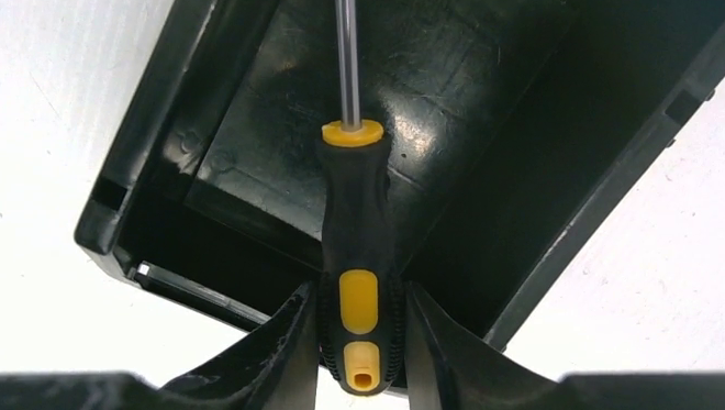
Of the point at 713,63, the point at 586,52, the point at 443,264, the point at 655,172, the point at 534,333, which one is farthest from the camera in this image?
the point at 534,333

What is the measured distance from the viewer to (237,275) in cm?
17.5

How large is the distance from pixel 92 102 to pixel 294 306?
122 mm

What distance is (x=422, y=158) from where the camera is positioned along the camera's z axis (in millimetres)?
193

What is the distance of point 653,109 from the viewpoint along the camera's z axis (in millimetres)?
117

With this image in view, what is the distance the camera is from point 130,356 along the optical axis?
21.5 centimetres

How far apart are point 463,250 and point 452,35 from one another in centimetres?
7.9

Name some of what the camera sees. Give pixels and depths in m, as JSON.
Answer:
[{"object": "screwdriver", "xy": [355, 221], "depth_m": 0.129}, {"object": "black bin", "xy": [604, 128], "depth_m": 0.131}]

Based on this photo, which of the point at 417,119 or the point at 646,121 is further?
the point at 417,119

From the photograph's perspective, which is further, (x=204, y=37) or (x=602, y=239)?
(x=602, y=239)

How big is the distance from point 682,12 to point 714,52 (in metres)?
0.016

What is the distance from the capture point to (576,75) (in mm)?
159

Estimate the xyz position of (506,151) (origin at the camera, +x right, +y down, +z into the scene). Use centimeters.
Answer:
(5.4, -2.0, 17.7)

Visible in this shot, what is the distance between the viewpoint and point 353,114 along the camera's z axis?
0.409 feet

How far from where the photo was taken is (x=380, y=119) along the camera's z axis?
186mm

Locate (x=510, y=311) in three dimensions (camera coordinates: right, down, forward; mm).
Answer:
(42, 30, 132)

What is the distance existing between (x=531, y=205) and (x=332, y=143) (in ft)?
0.213

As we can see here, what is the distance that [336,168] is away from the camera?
12.6 cm
